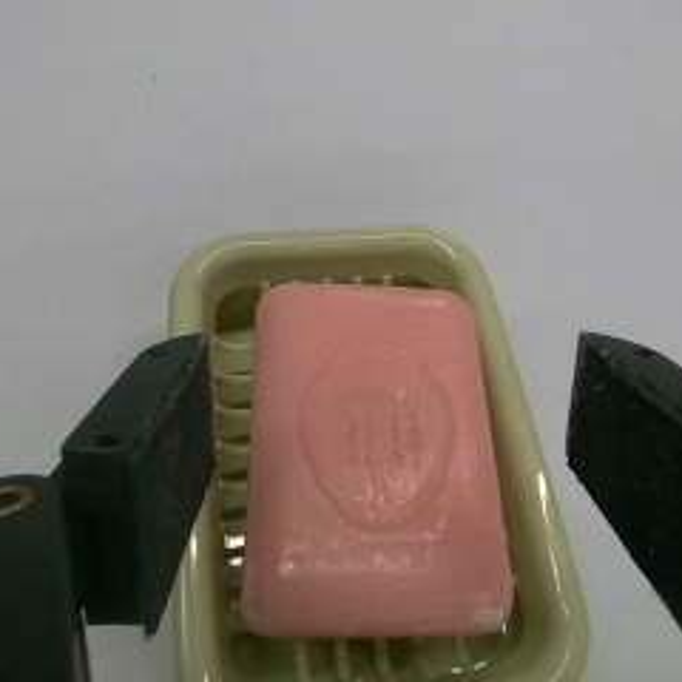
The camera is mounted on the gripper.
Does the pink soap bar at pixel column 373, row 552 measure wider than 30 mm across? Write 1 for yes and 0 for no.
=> 1
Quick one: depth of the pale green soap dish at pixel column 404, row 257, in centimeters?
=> Somewhere near 17.6 cm.
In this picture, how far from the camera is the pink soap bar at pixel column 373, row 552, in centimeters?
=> The pink soap bar at pixel column 373, row 552 sits about 12.0 cm away.
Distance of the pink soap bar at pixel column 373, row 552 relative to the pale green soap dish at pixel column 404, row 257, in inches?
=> ~3.4 in
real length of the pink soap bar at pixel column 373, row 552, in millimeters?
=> About 77 mm, I think.
